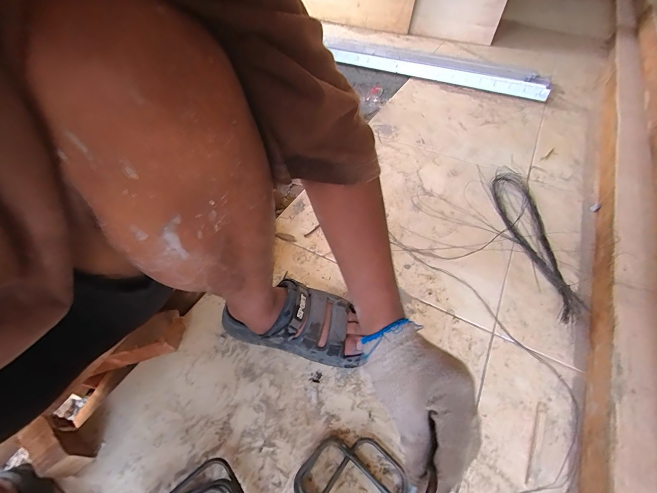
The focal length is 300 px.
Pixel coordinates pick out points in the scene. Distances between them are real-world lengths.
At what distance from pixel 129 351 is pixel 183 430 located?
0.494ft

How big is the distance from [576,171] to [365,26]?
1.32 m

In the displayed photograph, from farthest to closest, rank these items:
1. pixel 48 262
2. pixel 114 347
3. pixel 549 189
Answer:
pixel 549 189, pixel 114 347, pixel 48 262

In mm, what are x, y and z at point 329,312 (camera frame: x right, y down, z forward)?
(1, 108, 495)

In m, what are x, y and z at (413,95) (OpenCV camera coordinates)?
(0.317, -0.563, 1.118)

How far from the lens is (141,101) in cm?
12.7

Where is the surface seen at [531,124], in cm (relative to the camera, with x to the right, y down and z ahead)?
(65.3, -39.3, 96.5)

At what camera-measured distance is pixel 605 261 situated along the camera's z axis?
0.56 metres

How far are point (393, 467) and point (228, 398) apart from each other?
0.839 feet

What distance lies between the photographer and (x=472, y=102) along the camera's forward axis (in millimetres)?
1062

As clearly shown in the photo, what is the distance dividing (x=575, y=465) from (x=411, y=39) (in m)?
1.60

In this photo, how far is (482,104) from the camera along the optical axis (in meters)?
1.05

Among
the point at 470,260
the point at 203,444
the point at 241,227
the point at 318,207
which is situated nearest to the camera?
the point at 241,227

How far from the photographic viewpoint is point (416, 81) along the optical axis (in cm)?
117.8

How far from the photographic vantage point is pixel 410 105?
106.9 centimetres

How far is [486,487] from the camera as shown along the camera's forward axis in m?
0.39

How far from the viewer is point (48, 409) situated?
41.5 cm

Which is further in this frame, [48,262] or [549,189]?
[549,189]

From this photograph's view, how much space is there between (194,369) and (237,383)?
0.257 feet

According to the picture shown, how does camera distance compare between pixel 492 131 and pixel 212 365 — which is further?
pixel 492 131

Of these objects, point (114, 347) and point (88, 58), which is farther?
point (114, 347)

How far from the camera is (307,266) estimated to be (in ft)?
2.03

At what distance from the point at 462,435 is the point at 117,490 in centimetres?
44.8
